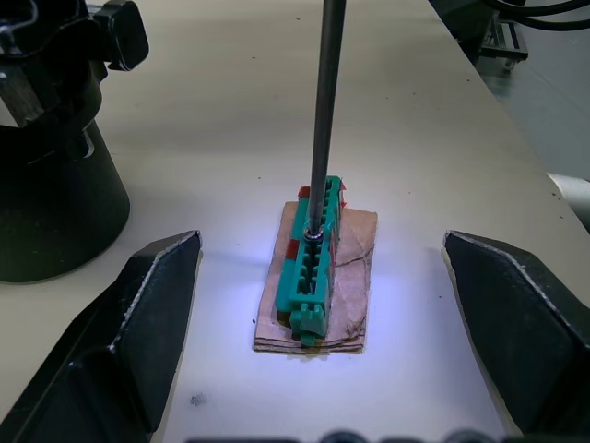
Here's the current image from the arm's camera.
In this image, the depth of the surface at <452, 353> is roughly 8.8 cm.
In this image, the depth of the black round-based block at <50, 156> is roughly 8.2 cm.
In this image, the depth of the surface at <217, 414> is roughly 7.9 cm.
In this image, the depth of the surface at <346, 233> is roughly 11.2 cm.
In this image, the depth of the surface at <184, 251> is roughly 8.9 cm.
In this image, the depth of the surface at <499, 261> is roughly 7.6 cm.
